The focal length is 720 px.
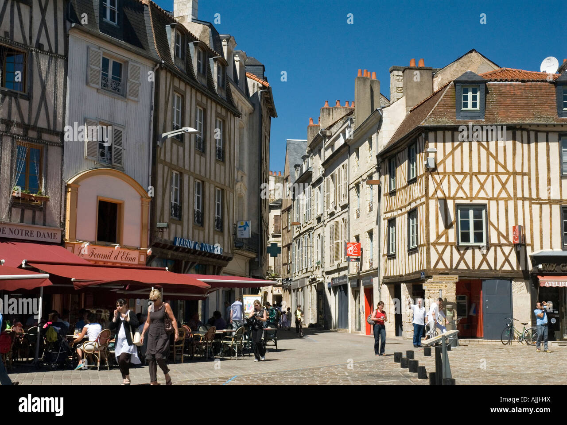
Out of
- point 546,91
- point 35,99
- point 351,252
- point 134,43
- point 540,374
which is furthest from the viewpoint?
point 351,252

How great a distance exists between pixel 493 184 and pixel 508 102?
3036 mm

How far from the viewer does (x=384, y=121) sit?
29011 mm

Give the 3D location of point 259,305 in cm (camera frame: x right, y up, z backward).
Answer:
(-56, -218, -1695)

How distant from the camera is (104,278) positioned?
1422cm

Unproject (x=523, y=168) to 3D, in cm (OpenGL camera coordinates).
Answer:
(816, 151, -2446)

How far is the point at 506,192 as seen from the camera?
24.4m

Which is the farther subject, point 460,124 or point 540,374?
point 460,124

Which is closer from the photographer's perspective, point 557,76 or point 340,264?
point 557,76

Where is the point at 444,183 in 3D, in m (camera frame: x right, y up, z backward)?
(5.49, 0.99, -24.62)

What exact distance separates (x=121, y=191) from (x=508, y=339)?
13.1 metres

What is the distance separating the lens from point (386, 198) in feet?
94.8

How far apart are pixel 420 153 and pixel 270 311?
9.31m

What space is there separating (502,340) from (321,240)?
17561 mm

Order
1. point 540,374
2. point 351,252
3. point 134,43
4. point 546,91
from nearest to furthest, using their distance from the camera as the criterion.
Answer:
point 540,374, point 134,43, point 546,91, point 351,252

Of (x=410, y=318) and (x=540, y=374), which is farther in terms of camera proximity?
(x=410, y=318)

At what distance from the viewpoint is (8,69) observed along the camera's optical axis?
1749 cm

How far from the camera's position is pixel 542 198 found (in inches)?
958

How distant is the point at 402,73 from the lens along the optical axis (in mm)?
29760

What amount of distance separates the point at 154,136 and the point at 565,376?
13660 mm

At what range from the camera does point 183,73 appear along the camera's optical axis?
23270 millimetres

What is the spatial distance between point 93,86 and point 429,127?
1134 cm
